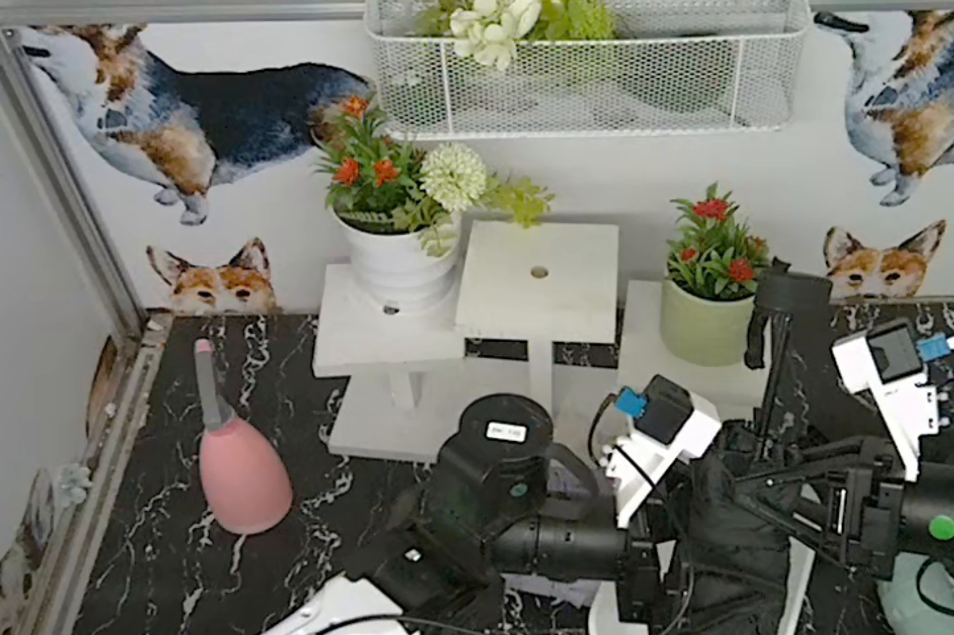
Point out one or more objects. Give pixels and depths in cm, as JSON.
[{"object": "white pot red flowers", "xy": [395, 218], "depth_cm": 90.5}, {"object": "pink bulb squeeze bottle", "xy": [247, 487], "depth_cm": 99.8}]
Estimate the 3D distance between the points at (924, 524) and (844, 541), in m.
0.047
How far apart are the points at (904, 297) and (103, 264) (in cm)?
99.6
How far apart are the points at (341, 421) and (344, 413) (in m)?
0.012
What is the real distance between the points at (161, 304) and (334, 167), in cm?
45.6
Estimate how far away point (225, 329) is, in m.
1.232
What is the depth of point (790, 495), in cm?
62.8
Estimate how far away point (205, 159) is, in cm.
110.5
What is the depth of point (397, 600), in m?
0.568
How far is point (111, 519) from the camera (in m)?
1.060
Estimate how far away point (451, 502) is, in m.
0.590
